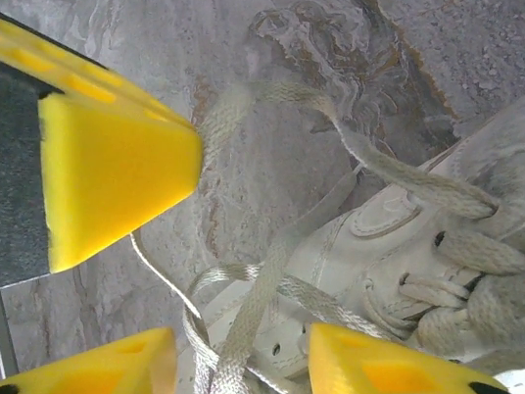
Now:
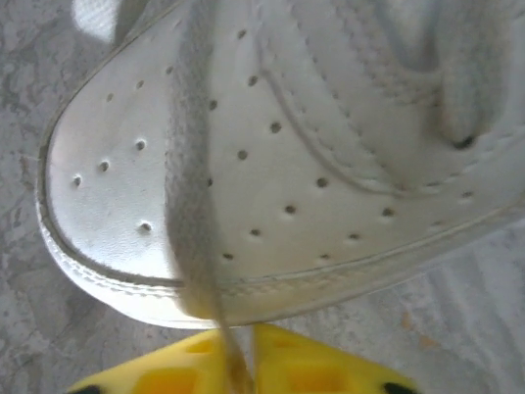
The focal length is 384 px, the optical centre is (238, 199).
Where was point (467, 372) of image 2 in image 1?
out of view
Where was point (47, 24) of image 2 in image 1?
[127, 294]
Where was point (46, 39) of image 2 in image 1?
[127, 305]
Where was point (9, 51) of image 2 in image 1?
[107, 314]
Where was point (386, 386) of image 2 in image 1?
on the gripper
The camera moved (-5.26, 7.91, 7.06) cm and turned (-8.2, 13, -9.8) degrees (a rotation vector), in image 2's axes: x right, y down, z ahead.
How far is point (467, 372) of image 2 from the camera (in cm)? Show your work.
Match in image 1: out of view, so can't triangulate
Depth ≈ 10.5 cm
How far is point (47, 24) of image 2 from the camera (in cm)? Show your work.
Match in image 1: (127, 294)
Lens distortion: small
Corrected for the turn = (127, 294) rotated by (8.2, -13, 9.8) degrees = (17, 214)
Shift in y = 214 − 24 = 190 px
Pixels from centre = 214 − 199 = 15 px
Depth = (focal length × move down − pixels from centre × move ahead) ÷ shift = (384 × 7.91 − 15 × 7.06) ÷ 190 = (3037.44 − 105.9) ÷ 190 = 2931.54 ÷ 190 = 15.4 cm
